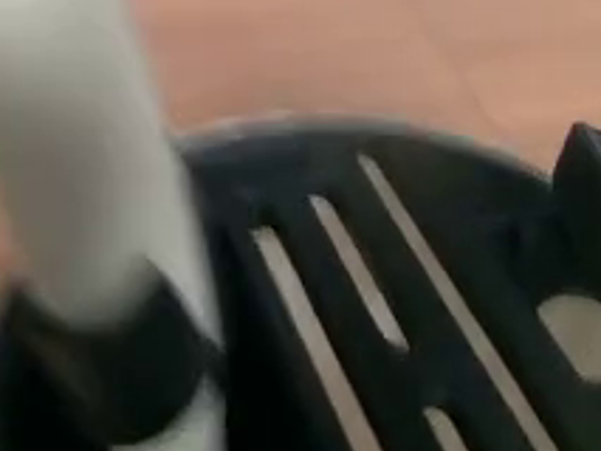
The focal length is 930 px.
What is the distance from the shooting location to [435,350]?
0.177 m

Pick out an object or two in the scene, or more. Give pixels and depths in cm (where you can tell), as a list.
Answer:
- white-handled utensil [60,249]
- black slotted lid [441,387]: 17.1 cm

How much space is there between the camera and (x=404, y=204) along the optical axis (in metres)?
0.204

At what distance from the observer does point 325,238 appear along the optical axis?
195 millimetres

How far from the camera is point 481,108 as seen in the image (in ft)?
1.813

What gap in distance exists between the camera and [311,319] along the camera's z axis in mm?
179

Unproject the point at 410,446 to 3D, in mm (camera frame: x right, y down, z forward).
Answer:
(18, 38, 162)

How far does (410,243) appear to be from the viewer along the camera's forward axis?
7.72 inches

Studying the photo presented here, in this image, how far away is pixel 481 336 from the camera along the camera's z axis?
181 mm

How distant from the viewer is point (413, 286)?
0.188 m

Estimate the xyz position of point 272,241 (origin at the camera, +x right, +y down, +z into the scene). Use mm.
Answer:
(-6, 3, 194)
